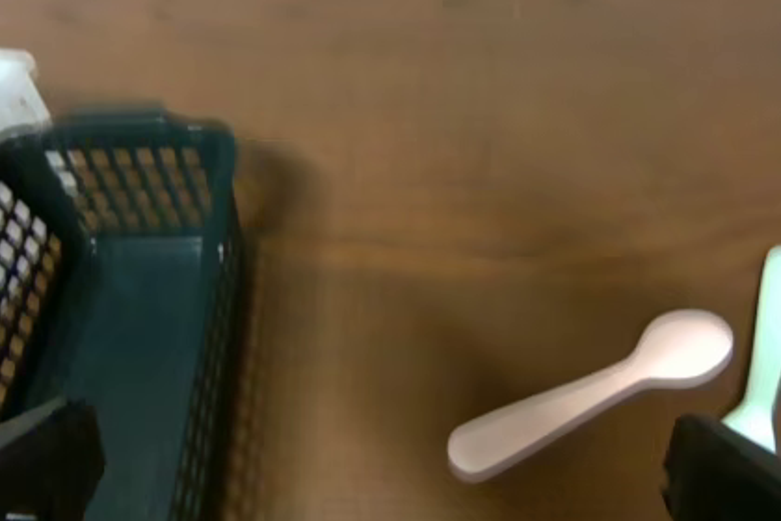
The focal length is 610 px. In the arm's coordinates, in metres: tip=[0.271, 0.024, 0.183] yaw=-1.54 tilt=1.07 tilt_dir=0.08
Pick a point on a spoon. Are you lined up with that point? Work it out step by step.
Spoon: pixel (677, 358)
Going straight down, the gripper lands: below the image
Offset right in the image: about 0.133 m
Offset up in the image: about 0.102 m
Image right, in the arm's axes = (cos(yaw), sin(yaw)) = (cos(-1.54), sin(-1.54)) = (0.031, -1.000)
Image up, in the arm's axes = (-sin(yaw), cos(yaw)) = (1.000, 0.031)
Move = offset right * image right + offset up * image up = 0.133 * (0.031, -1.000) + 0.102 * (1.000, 0.031) = (0.106, -0.130) m
New position = tip + move = (0.271, 0.024) + (0.106, -0.130) = (0.377, -0.106) m
Distance to move = sqrt(0.106^2 + (-0.130)^2) = 0.168 m
Lined up (within 0.02 m)? 0.168 >= 0.02, so no
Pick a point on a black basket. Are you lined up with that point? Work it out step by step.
Black basket: pixel (71, 302)
Going straight down, the gripper lands: below the image
Offset right in the image: about -0.189 m
Offset up in the image: about 0.141 m
Image right, in the arm's axes = (cos(yaw), sin(yaw)) = (cos(-1.54), sin(-1.54)) = (0.031, -1.000)
Image up, in the arm's axes = (-sin(yaw), cos(yaw)) = (1.000, 0.031)
Move = offset right * image right + offset up * image up = -0.189 * (0.031, -1.000) + 0.141 * (1.000, 0.031) = (0.135, 0.193) m
New position = tip + move = (0.271, 0.024) + (0.135, 0.193) = (0.406, 0.217) m
Distance to move = sqrt(0.135^2 + 0.193^2) = 0.236 m
Lined up (within 0.02 m)? 0.236 >= 0.02, so no
